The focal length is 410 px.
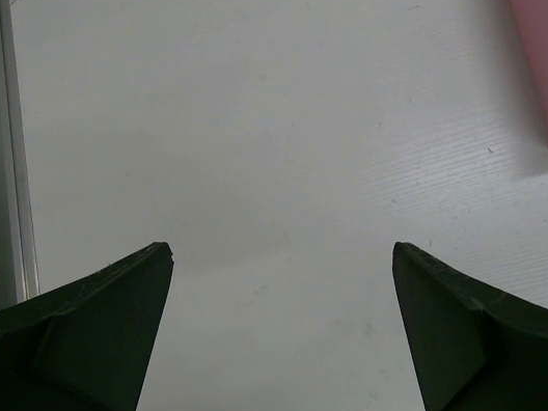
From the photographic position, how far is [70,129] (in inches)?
15.91

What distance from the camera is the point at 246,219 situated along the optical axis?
1.163ft

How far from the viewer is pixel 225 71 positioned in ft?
1.260

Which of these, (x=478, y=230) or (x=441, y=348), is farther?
(x=478, y=230)

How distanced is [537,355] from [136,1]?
462 millimetres

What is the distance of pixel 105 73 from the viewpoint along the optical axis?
40.8 centimetres

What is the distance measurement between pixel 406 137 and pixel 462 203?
0.072 metres

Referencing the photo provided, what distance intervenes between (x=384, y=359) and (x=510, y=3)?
323mm

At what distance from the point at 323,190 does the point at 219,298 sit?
12.7 cm

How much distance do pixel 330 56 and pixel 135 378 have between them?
32.2 centimetres

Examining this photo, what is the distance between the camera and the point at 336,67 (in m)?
0.364

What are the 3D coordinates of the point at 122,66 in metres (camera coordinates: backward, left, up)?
(-0.406, 0.148, 0.136)

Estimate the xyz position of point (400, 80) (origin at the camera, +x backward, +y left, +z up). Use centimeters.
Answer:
(-35.1, -11.1, 11.0)

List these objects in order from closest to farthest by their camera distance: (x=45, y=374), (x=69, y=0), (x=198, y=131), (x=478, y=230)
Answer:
1. (x=45, y=374)
2. (x=478, y=230)
3. (x=198, y=131)
4. (x=69, y=0)

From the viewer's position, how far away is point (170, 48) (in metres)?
0.400

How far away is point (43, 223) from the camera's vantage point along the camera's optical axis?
39.1cm

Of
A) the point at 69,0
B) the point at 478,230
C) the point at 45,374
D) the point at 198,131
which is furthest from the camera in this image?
the point at 69,0

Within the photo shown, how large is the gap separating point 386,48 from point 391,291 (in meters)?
0.213

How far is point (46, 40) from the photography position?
1.407 ft

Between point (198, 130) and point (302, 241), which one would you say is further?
point (198, 130)

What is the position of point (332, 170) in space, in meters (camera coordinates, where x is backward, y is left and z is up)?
(-0.348, -0.051, 0.030)

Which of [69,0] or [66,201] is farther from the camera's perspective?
[69,0]

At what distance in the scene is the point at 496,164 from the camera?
323mm
